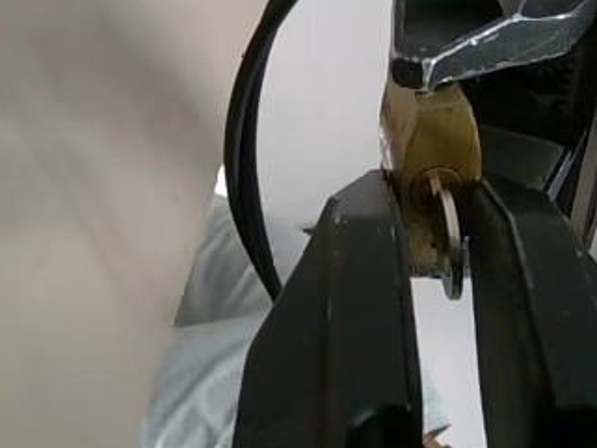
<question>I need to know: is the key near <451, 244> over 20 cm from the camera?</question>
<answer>no</answer>
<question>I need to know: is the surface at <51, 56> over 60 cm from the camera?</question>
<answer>no</answer>
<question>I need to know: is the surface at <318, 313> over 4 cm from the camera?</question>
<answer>yes</answer>
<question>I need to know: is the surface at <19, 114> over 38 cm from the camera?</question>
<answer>no</answer>
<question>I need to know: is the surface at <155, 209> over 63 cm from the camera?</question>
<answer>no</answer>
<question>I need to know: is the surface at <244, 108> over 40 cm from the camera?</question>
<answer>no</answer>
